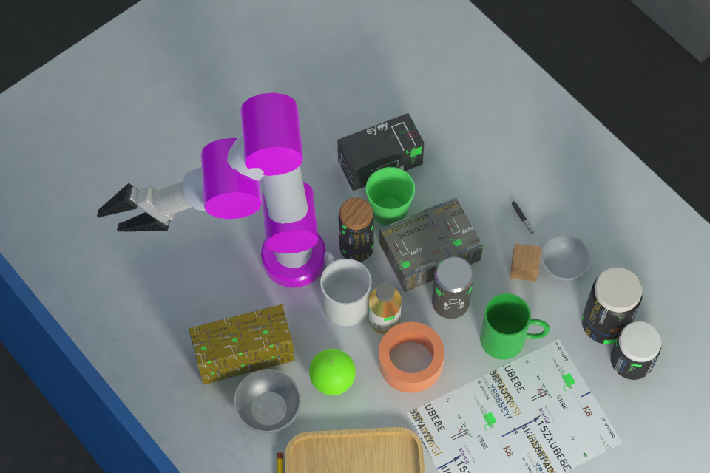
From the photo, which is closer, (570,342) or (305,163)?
(570,342)

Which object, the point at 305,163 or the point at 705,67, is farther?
the point at 705,67

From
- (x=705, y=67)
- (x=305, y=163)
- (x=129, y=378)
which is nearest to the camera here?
(x=129, y=378)

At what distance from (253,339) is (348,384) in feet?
0.58

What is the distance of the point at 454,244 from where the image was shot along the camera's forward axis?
249.2 centimetres

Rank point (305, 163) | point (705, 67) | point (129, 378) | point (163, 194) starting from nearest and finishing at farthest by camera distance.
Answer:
point (163, 194) → point (129, 378) → point (305, 163) → point (705, 67)

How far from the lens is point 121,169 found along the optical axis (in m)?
2.63

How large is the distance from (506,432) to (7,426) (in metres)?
1.25

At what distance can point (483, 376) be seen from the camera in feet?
8.03

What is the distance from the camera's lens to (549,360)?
245.9 cm

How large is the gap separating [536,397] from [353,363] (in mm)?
316

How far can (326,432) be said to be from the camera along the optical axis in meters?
2.38

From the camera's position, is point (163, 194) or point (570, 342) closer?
point (163, 194)

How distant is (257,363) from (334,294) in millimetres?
193

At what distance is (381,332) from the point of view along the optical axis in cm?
247.7

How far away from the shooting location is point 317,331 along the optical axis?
8.158 ft

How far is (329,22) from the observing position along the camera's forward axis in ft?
9.09

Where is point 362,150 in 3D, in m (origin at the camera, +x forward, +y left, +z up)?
(2.553, -0.014, 0.153)

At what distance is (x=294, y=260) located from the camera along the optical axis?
2.48 meters

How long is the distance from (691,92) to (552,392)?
1.31 meters

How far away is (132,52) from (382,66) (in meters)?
0.48

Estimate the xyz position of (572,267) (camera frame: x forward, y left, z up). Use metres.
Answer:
(2.533, -0.385, -0.054)

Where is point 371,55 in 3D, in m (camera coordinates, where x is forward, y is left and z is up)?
(2.737, -0.032, 0.345)
